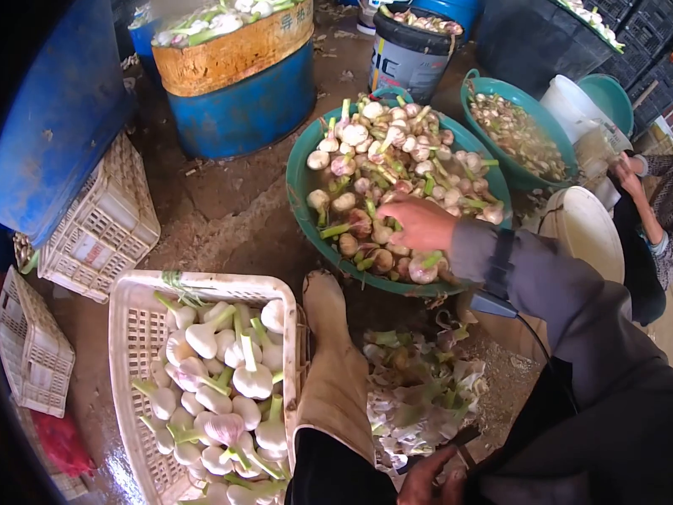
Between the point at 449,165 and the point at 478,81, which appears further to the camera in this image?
the point at 478,81

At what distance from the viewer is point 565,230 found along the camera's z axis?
0.351 meters

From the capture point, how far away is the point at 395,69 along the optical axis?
65.9 cm

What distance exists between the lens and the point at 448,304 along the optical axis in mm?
592

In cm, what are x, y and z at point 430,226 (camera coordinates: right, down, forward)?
(12.5, -3.5, 32.7)

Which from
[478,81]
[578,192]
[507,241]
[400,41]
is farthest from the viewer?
[478,81]

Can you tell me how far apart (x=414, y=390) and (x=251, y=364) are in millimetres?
288

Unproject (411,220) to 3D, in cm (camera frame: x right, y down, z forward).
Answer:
(10.3, -4.5, 34.3)

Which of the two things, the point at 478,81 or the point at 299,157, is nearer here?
the point at 299,157

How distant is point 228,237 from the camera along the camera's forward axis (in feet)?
2.095

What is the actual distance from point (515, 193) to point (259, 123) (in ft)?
2.816

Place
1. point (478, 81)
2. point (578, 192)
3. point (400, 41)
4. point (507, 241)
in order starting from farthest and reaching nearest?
point (478, 81)
point (400, 41)
point (578, 192)
point (507, 241)

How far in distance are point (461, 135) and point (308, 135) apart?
1.370 feet

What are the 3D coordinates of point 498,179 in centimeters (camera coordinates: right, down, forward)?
(40.9, -19.4, 54.9)

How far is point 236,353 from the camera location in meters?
0.353

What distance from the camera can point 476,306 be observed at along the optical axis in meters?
0.295

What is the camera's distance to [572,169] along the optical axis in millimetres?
615

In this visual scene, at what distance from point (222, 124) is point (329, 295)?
1.654ft

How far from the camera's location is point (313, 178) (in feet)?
1.927

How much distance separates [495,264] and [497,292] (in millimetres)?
39

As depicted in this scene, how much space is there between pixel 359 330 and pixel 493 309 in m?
0.355

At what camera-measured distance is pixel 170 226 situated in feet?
2.109

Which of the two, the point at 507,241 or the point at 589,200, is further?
the point at 589,200
